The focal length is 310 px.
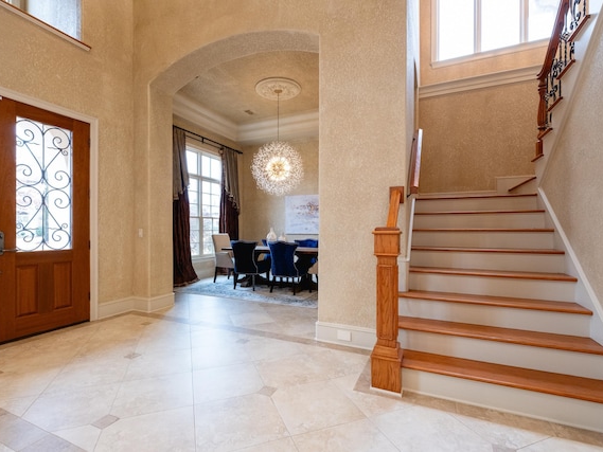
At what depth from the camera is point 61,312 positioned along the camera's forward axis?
337cm

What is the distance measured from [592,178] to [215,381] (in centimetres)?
300

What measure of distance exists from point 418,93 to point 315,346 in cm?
454

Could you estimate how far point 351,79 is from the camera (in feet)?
9.76

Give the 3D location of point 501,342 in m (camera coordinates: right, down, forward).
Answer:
(1.30, 0.76, 2.09)

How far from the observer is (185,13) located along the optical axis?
3802 mm

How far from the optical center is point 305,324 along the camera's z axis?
3575 millimetres

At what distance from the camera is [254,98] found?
632cm

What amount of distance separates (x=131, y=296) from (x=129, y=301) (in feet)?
0.20

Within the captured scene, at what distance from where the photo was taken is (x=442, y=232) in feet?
10.9

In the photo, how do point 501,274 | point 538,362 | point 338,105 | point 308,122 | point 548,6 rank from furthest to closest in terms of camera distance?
point 308,122 → point 548,6 → point 338,105 → point 501,274 → point 538,362

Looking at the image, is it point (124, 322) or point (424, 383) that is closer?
point (424, 383)

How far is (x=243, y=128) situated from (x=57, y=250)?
5359mm

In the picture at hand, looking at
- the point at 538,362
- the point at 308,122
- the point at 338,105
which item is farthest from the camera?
the point at 308,122

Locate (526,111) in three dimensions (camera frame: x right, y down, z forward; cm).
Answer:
(337, -172, 481)

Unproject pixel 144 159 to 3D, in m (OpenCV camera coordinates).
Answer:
(-2.08, -0.88, 4.10)

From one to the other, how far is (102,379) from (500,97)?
6125 mm

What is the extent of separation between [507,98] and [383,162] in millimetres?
3484

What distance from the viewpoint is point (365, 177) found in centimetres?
290

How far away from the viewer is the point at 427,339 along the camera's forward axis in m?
2.29

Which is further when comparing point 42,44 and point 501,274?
point 42,44

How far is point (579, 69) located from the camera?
8.21ft
